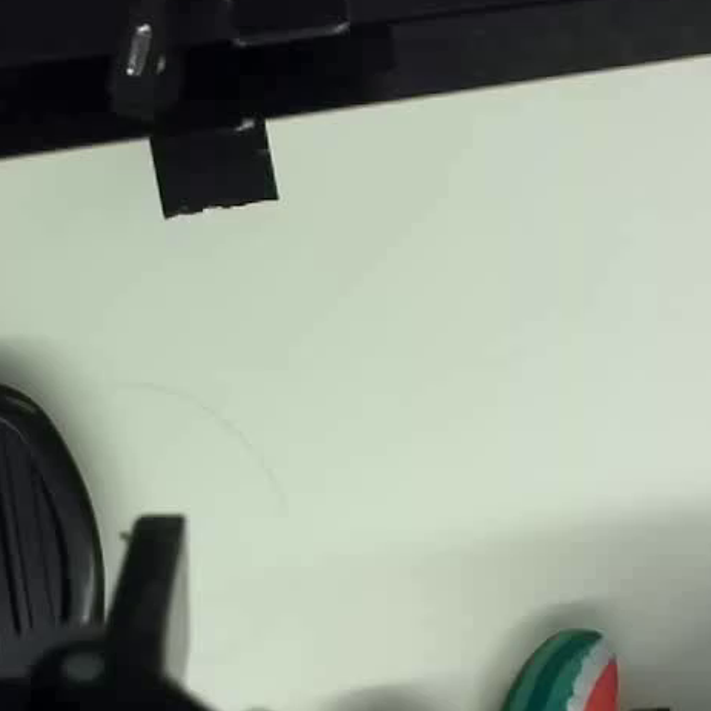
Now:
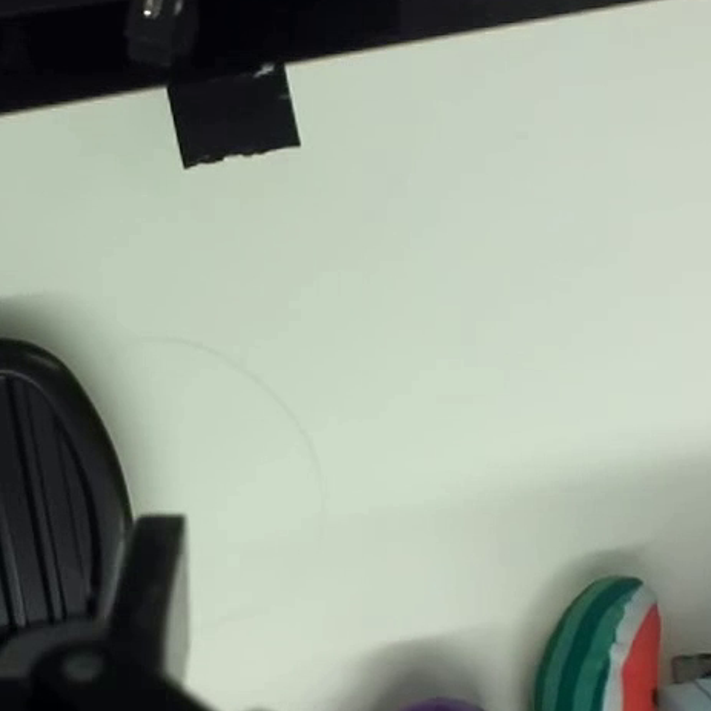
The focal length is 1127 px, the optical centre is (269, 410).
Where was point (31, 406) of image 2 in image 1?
[7, 447]
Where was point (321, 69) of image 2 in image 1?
[301, 126]
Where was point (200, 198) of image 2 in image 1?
[179, 247]
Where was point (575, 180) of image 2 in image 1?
[545, 241]
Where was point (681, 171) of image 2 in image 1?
[648, 235]
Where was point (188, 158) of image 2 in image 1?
[168, 209]
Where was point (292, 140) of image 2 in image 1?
[270, 193]
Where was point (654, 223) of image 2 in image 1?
[622, 285]
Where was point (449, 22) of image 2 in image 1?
[426, 85]
